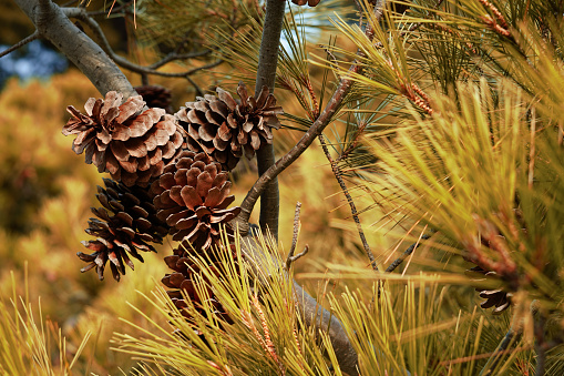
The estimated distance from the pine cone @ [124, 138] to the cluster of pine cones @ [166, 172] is 0.037 m.
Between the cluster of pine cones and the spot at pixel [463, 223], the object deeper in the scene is the cluster of pine cones.
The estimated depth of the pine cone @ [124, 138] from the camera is 0.429 m.
